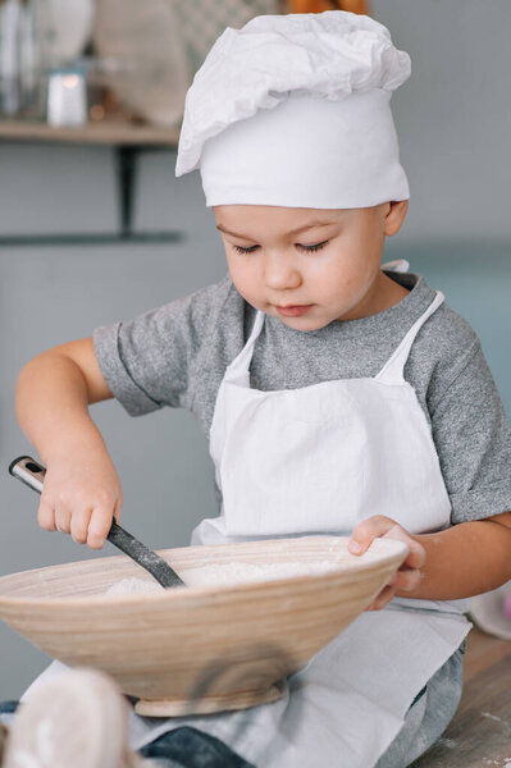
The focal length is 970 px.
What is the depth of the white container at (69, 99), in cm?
155.4
